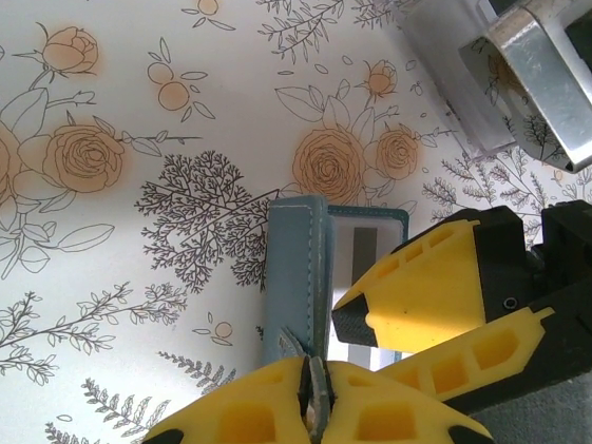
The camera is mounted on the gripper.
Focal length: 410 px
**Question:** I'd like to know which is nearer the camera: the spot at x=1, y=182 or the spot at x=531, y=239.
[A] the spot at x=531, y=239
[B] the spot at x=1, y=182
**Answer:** B

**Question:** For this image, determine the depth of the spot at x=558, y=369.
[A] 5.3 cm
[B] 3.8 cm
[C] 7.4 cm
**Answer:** C

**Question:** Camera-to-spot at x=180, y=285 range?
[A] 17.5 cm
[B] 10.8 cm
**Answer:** A

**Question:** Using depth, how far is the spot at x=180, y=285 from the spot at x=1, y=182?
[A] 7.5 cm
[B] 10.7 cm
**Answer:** A

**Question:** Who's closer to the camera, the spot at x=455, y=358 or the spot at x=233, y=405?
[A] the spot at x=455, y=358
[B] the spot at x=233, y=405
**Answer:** B

